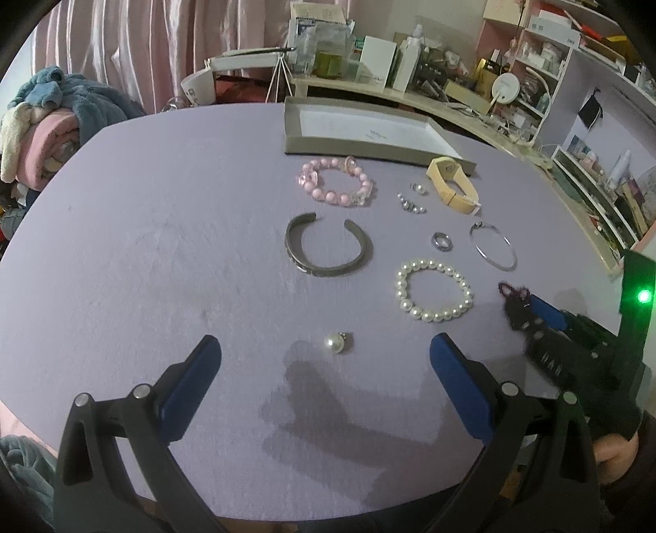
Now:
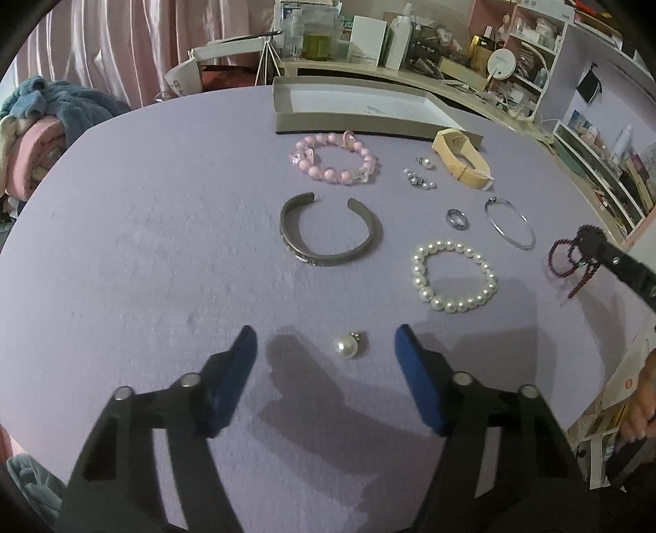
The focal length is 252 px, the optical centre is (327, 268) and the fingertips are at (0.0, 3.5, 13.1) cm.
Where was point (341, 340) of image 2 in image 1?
[331, 338]
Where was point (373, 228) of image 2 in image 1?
[365, 246]
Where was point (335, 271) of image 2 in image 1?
[330, 281]
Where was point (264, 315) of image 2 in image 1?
[268, 314]
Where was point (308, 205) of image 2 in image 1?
[310, 223]
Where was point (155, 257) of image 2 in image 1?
[173, 258]
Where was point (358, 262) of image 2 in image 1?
[350, 274]
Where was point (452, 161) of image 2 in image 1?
[443, 188]
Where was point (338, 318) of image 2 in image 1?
[330, 320]
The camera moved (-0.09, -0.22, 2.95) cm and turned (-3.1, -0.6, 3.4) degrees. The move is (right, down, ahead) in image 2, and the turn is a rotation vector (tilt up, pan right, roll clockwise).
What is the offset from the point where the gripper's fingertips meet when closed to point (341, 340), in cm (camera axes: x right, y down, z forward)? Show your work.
In image 1: (331, 338)
Lens distortion: small
Without the rotation = (331, 338) rotated by (3.1, 0.6, -3.4) degrees = (337, 323)
Disparity in y = 323 - 340 = -17 px
Pixels from centre = 323 - 268 = 55 px
Depth = (focal length × move down - pixels from centre × move ahead) / disparity = (252 × (-0.22) - 55 × 2.95) / (-17) = (-55.44 - 162.25) / (-17) = -217.69 / (-17) = 12.8 cm
Right of the camera ≈ 0.8 cm
Down from the camera ≈ 3.8 cm
From the fingertips = (right, down, depth) - fingertips = (0.8, 3.8, 12.8) - (0.0, 3.5, 13.1) = (0.8, 0.3, -0.3) cm
Between the fingers? yes
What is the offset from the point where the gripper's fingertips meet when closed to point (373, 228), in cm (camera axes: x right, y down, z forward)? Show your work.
In image 1: (365, 246)
Lens distortion: small
Without the rotation = (365, 246) rotated by (3.1, 0.6, -3.4) degrees = (366, 230)
Disparity in x = 366 - 373 = -7 px, too small to triangulate
Depth ≈ 17.6 cm
Right of the camera = (x - centre x) × depth / focal length = (373 - 327) × 17.6 / 252 = 3.2 cm
Down from the camera = (y - centre y) × depth / focal length = (228 - 268) × 17.6 / 252 = -2.8 cm
From the fingertips = (right, down, depth) - fingertips = (3.2, -2.8, 17.6) - (0.0, 3.5, 13.1) = (3.2, -6.3, 4.5) cm
Between the fingers? no
